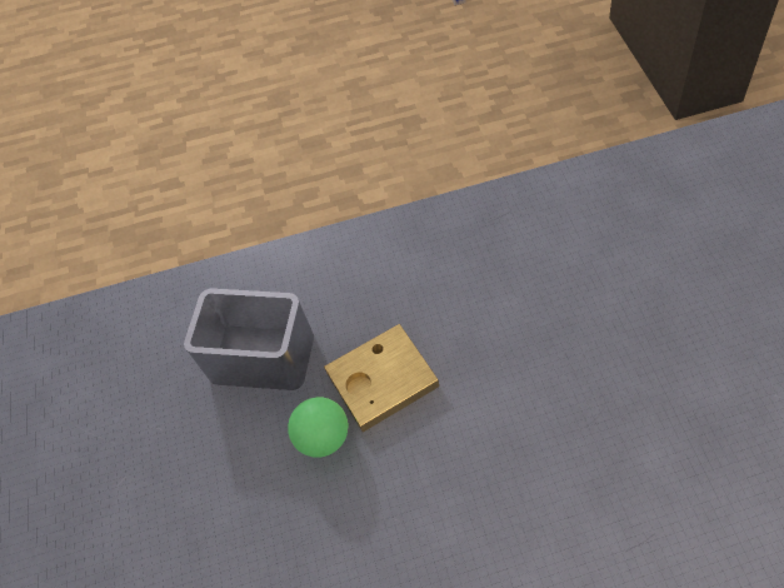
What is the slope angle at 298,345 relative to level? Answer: around 90°
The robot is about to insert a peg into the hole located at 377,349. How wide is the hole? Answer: around 0.012m
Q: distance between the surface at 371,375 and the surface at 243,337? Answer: around 0.154m
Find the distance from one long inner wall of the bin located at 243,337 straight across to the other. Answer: around 0.061m
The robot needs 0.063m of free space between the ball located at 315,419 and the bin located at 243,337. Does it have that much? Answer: no
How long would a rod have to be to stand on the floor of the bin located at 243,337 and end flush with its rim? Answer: around 0.066m
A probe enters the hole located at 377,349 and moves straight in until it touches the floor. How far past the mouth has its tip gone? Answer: around 0.013m
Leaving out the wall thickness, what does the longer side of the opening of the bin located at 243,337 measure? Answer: around 0.091m
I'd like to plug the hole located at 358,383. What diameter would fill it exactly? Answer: around 0.026m
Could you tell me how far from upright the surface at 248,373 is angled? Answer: around 0°
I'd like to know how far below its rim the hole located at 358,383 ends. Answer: around 0.010m
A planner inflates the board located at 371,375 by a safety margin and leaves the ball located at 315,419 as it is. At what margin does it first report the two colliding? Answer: around 0.008m
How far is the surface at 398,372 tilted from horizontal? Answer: around 0°
